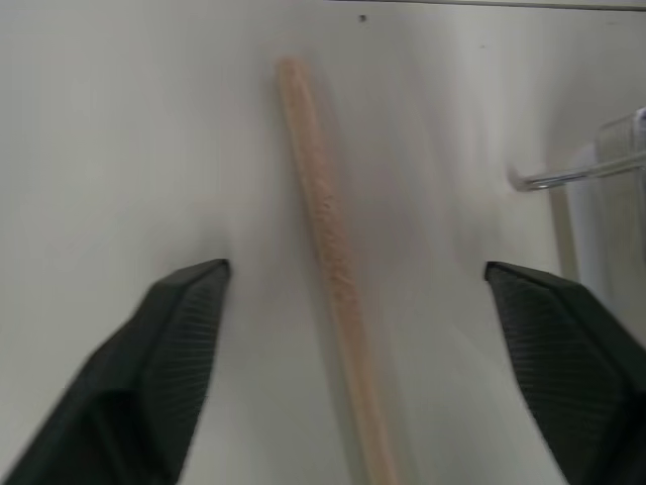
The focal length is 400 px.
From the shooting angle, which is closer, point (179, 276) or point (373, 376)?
point (179, 276)

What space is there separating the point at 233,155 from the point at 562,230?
4.06 inches

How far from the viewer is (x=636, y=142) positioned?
0.099m

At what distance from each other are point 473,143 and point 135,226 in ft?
0.327

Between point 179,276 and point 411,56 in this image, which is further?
point 411,56

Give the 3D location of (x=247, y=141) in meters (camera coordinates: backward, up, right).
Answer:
(-0.108, 0.027, -0.020)

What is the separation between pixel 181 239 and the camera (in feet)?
0.343

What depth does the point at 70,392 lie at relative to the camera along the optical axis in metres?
0.060

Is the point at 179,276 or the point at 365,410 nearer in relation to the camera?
the point at 179,276

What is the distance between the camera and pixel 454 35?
0.398 feet

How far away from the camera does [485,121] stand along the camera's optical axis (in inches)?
4.80

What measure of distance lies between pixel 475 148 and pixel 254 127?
6.6 centimetres

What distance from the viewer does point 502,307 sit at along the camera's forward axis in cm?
9.5

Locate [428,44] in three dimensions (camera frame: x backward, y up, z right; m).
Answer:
(-0.120, 0.060, 0.032)

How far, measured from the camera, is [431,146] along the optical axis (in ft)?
0.390

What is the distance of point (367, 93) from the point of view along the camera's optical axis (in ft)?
0.376

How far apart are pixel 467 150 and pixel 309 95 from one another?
0.165ft

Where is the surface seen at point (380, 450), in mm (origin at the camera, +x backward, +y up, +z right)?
(-114, -60, 17)

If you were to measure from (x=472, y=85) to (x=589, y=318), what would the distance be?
0.083 m

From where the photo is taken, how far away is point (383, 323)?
0.114m
